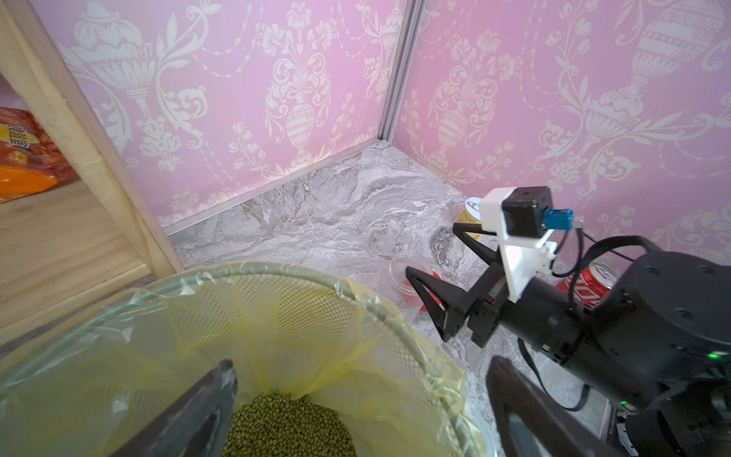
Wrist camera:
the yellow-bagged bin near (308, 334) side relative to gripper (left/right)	left
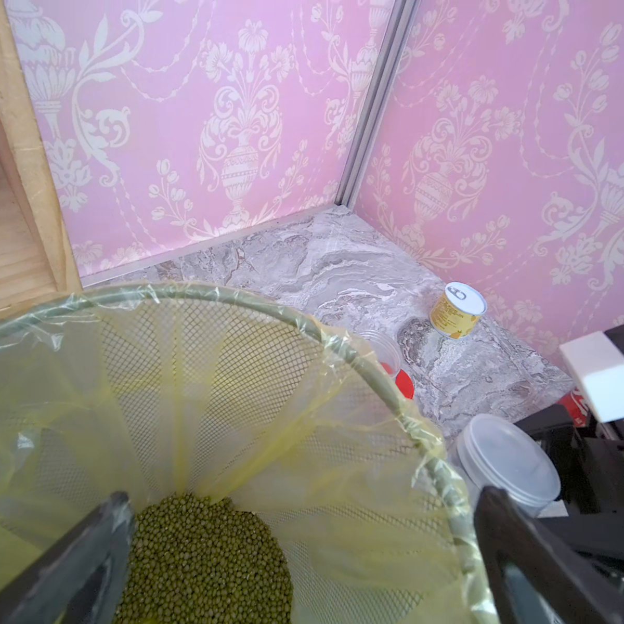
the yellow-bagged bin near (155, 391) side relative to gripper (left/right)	left
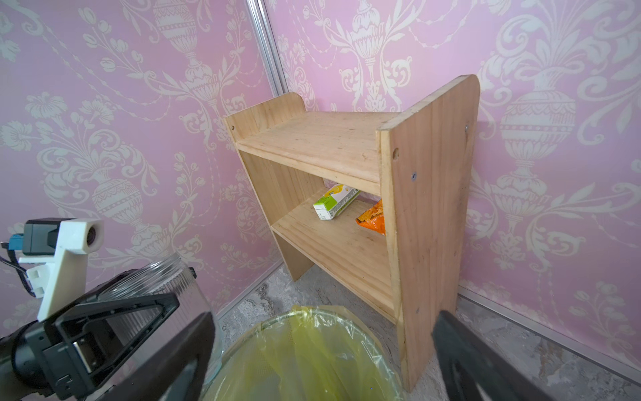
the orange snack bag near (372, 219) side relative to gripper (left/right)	right
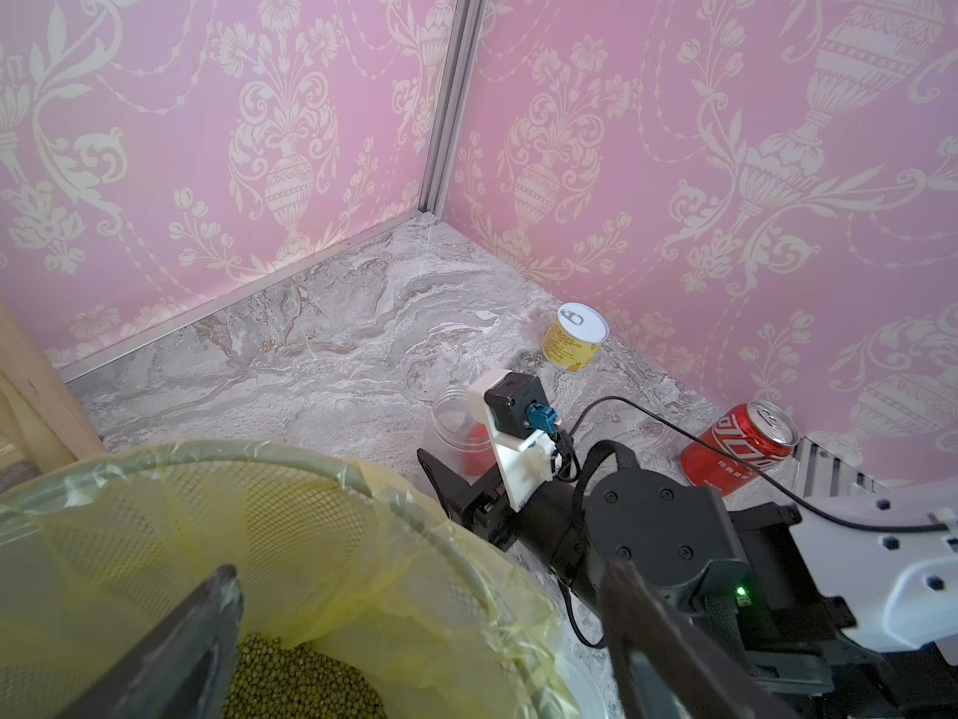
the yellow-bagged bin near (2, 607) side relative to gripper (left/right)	left
